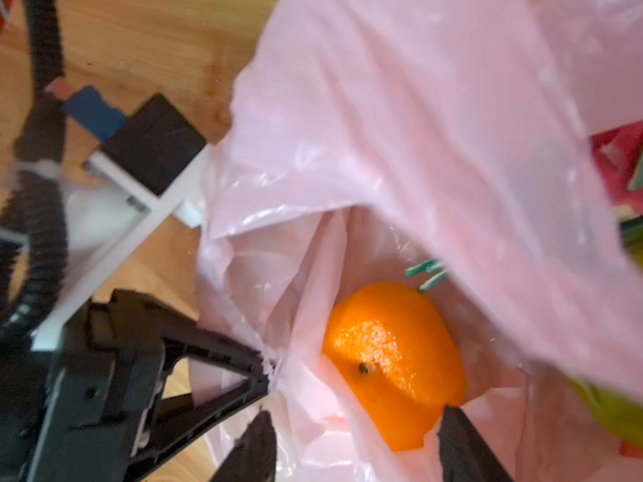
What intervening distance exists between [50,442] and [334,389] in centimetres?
10.2

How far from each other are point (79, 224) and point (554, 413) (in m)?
0.21

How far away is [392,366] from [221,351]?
0.261 feet

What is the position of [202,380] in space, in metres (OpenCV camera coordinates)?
(-0.056, 0.063, 0.181)

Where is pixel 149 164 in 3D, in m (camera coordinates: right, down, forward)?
(-0.063, -0.027, 0.138)

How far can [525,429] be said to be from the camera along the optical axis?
0.16 meters

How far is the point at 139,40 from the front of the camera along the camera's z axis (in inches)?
12.91

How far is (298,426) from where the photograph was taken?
0.610ft

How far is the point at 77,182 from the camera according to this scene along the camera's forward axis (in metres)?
0.13

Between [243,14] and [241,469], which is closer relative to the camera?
[241,469]

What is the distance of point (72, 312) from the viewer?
13.5 centimetres

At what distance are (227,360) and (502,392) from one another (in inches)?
5.20

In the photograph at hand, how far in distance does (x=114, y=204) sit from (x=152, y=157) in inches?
0.80

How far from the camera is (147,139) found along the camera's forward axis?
138 millimetres

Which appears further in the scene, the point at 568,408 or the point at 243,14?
the point at 243,14

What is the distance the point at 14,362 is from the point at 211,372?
74mm

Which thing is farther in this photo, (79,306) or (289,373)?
(289,373)

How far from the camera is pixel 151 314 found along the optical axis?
0.532 feet

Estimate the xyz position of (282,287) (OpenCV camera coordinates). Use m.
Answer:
(-0.019, 0.021, 0.180)

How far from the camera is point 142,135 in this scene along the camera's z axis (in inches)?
5.41

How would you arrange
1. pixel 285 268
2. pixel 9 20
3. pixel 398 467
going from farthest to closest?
pixel 9 20
pixel 285 268
pixel 398 467

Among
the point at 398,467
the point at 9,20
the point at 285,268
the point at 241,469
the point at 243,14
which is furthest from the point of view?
the point at 9,20

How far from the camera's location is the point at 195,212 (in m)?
0.15
